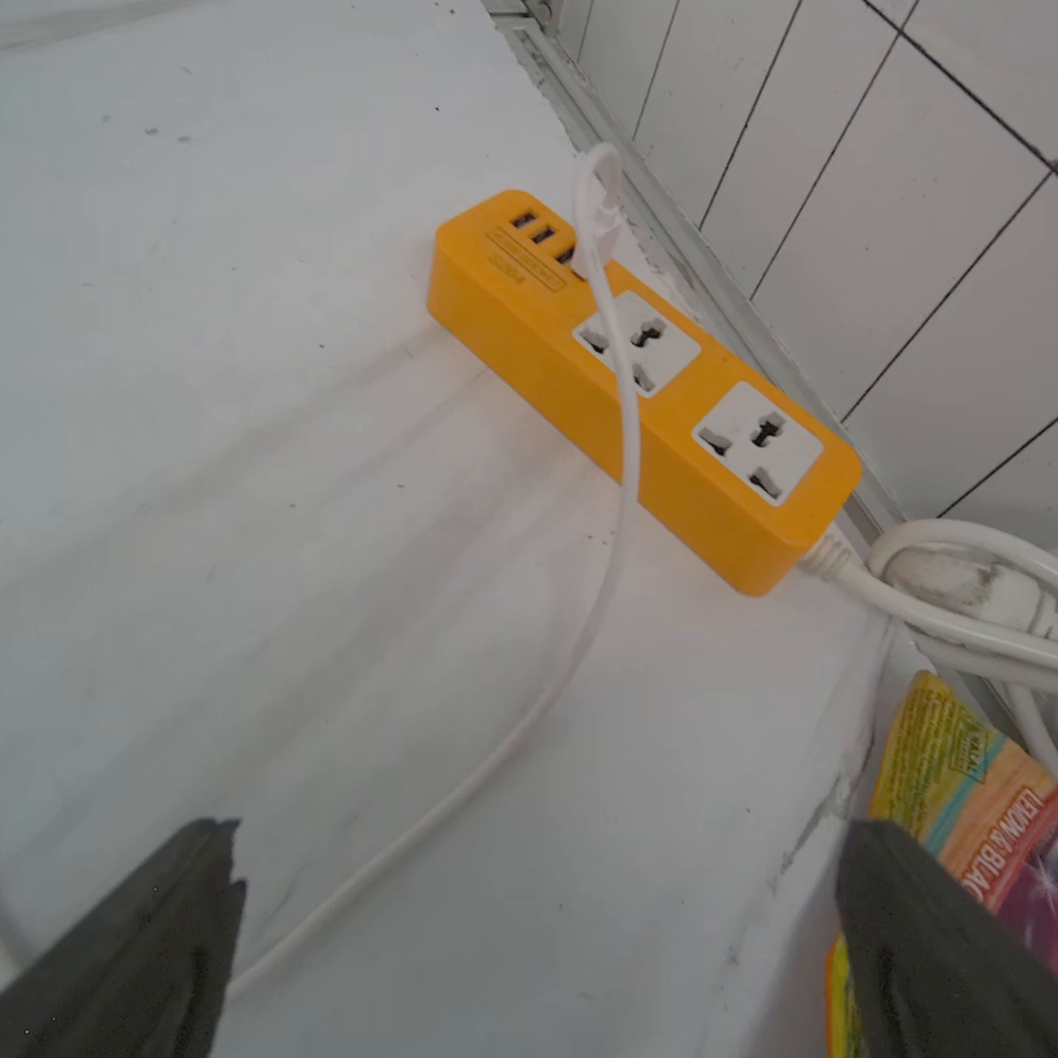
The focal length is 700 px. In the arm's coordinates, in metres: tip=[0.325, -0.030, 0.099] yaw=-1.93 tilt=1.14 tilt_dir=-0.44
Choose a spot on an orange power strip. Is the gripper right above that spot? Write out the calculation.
Orange power strip: at (748, 476)
Spot straight below the gripper: (475, 938)
Offset right in the picture ≈ 0.072 m
Offset up in the picture ≈ 0.110 m
Picture right, in the arm's axes = (cos(yaw), sin(yaw)) = (cos(-1.93), sin(-1.93)) = (-0.352, -0.936)
Picture up, in the arm's axes = (-sin(yaw), cos(yaw)) = (0.936, -0.352)
Move = offset right × picture right + offset up × picture up = 0.072 × (-0.352, -0.936) + 0.110 × (0.936, -0.352) = (0.078, -0.106) m
New position = tip + move = (0.325, -0.030) + (0.078, -0.106) = (0.403, -0.136) m
Length of the move = √(0.078² + (-0.106)²) = 0.132 m
Lined up (within 0.02 m)? 0.132 ≥ 0.02, so no
